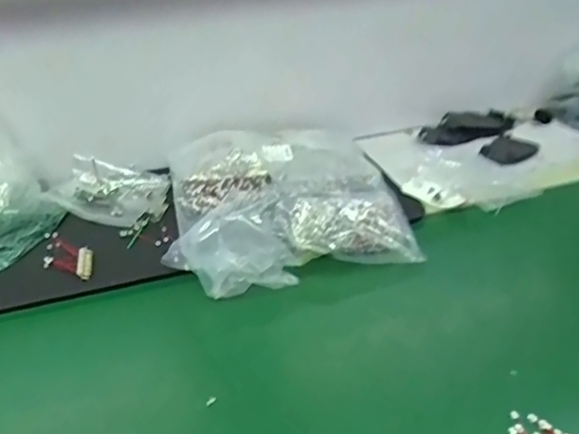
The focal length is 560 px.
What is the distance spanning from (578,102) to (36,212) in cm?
110.0

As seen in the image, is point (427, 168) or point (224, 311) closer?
point (224, 311)

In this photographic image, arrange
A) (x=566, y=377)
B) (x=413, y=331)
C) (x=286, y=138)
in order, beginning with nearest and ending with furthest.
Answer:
(x=413, y=331) → (x=286, y=138) → (x=566, y=377)

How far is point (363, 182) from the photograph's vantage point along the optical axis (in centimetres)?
78.9

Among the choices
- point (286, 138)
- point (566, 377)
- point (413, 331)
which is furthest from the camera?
point (566, 377)

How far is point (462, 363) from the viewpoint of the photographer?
715 mm

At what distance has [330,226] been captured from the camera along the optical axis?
27.87 inches

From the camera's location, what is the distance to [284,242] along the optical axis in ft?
2.272

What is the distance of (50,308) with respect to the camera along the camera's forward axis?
69.3 centimetres

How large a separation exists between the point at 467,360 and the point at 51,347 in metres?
0.522

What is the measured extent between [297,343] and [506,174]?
0.519m

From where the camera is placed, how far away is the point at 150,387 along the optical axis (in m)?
0.723

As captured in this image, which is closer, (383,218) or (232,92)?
(383,218)

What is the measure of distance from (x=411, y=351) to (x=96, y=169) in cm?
57.4

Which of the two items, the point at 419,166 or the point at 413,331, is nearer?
the point at 413,331

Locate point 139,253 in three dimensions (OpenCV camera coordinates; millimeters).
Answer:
(-201, 48, 755)

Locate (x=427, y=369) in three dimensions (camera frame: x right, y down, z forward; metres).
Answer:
(0.173, 0.192, 0.707)

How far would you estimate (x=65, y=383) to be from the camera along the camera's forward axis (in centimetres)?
70.8

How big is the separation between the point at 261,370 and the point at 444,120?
578 mm

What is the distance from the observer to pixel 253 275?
0.698 meters

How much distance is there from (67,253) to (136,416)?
22.8cm

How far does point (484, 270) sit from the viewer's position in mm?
978

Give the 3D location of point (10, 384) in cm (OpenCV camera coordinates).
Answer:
(-34.1, 20.5, 68.8)
